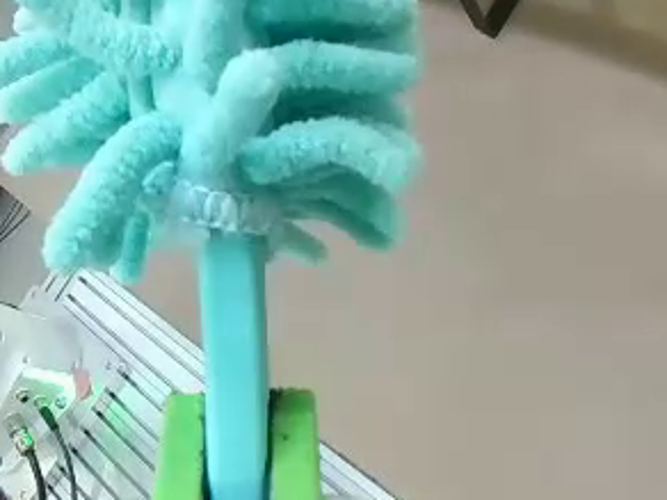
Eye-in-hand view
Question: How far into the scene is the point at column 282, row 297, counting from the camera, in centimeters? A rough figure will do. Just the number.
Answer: 76

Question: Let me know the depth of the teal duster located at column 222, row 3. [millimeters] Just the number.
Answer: 107

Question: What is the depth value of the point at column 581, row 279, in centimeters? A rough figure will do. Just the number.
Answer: 63

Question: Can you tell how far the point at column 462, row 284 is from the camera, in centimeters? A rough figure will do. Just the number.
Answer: 68

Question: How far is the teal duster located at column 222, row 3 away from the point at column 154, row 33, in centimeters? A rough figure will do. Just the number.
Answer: 1

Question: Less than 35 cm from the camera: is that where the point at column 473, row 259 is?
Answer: Nope

